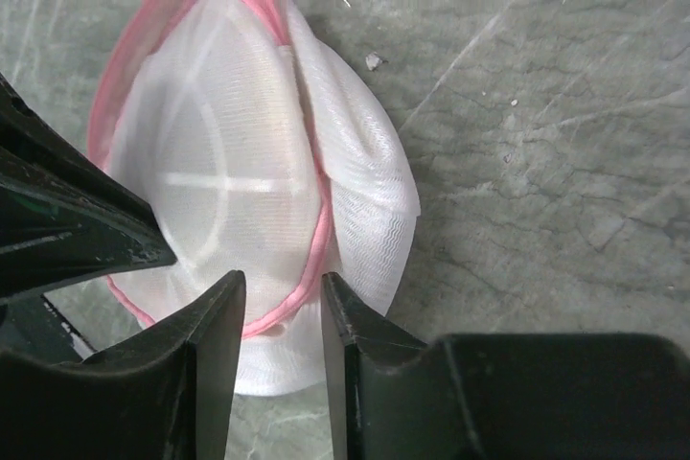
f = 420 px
- Which way should the end effector shift to line up with the laundry bag at 241,131, left or right?
- Hmm, left.
- Range to the laundry bag at 241,131, in millimeters? A rough figure will do.
- Roughly 150mm.
